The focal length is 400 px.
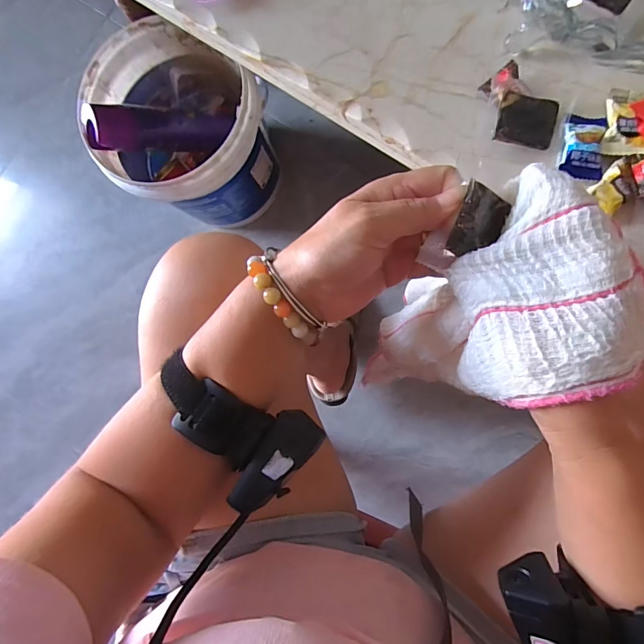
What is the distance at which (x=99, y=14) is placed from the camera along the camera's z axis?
86.9 centimetres

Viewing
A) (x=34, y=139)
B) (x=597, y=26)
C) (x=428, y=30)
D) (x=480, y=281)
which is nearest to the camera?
(x=480, y=281)

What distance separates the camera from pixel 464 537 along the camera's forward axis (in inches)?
13.75

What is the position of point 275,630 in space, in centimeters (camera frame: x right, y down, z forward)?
(-2.0, 13.7, 18.4)

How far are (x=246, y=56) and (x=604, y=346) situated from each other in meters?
0.347

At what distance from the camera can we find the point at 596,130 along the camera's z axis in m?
0.279

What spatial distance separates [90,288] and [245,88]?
1.746 ft

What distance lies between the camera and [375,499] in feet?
2.499

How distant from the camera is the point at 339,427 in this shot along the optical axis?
759mm

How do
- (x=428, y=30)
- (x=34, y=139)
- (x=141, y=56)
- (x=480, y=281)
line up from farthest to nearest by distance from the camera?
(x=34, y=139)
(x=141, y=56)
(x=428, y=30)
(x=480, y=281)

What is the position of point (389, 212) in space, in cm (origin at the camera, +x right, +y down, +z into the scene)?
(3.7, -5.9, 21.6)

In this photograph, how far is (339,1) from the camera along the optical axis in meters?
0.318

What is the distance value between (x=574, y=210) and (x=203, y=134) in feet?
2.013

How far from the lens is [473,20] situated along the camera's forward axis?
12.15 inches

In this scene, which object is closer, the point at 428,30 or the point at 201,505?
the point at 201,505

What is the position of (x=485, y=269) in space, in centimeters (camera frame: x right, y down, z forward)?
(8.9, -2.8, 21.8)

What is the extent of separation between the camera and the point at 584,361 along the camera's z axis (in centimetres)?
19.1

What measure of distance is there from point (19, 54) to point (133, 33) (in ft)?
1.569

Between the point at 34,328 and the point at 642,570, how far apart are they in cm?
101.1

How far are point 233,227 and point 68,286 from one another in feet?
1.197

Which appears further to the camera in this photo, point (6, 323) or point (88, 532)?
point (6, 323)

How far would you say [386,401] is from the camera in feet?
2.470

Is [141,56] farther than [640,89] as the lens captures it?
Yes
